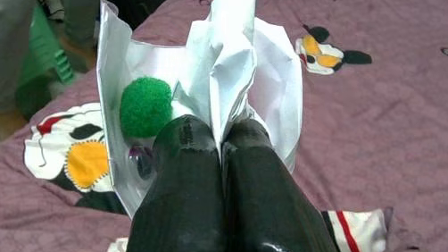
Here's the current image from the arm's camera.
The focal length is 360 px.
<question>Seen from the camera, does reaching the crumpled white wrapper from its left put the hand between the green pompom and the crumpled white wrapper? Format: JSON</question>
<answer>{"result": "yes"}</answer>
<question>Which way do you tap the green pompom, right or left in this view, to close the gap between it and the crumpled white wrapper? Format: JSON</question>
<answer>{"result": "right"}</answer>
